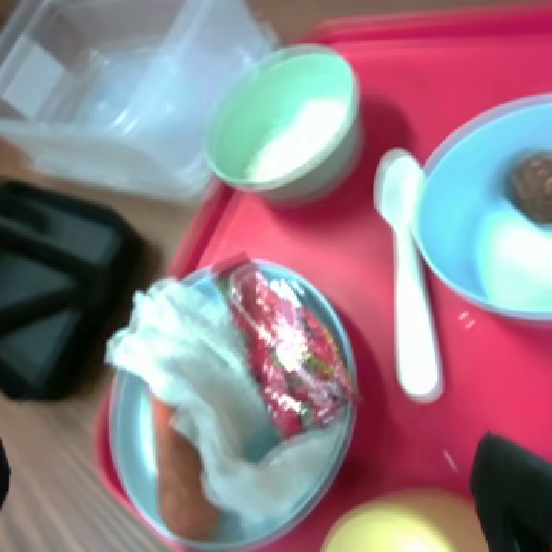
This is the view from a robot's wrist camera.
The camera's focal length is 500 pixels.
### With the gripper not moving, is it right or left that the pale green bowl at pixel (282, 143) must go in the image to align with it?
left

### Would the white spoon at pixel (399, 170) need to move right or left in this photo to end up aligned with the gripper?
left

### Which horizontal direction does the blue plate at pixel (134, 436) take toward the white spoon at pixel (399, 170) in this image, right or left?
right

### in the photo, does the pale green bowl at pixel (282, 143) have to go down or up to get to the blue plate at pixel (134, 436)?
down

### With the blue plate at pixel (134, 436) as the fixed target, is the white spoon at pixel (399, 170) moved down or up in the image?
down

